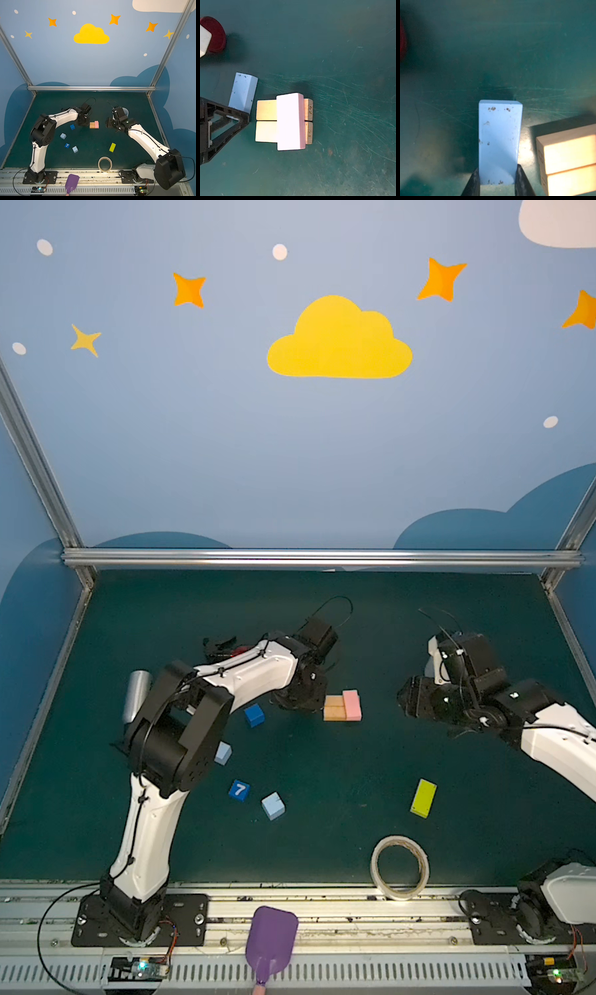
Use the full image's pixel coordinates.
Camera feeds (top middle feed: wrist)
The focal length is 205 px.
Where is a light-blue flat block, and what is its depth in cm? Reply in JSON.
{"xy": [242, 92], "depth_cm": 27.7}
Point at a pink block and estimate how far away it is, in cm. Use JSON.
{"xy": [291, 120], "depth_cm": 23.3}
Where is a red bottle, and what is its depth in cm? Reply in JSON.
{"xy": [218, 37], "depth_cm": 30.5}
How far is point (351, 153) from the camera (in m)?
0.234
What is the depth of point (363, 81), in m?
0.238
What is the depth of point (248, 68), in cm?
30.0
